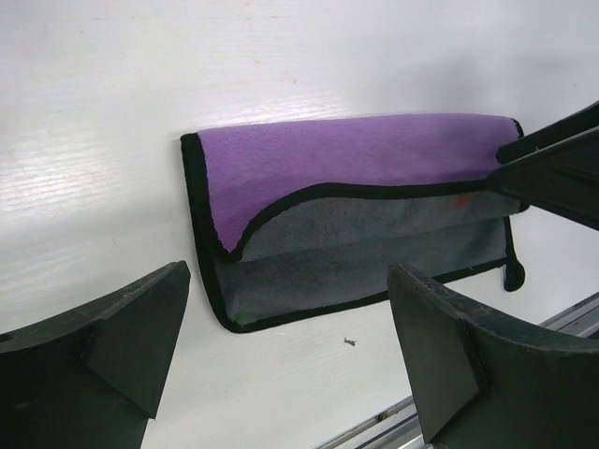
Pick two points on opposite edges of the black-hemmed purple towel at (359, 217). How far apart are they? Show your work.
Actual size ≈ 14.0 cm
Edges: (348, 119), (369, 303)
Apparent size = √((369 − 348)² + (303 − 119)²) = 185 px
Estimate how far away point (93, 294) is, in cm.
20.7
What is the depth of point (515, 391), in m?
0.06
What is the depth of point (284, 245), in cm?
23.8
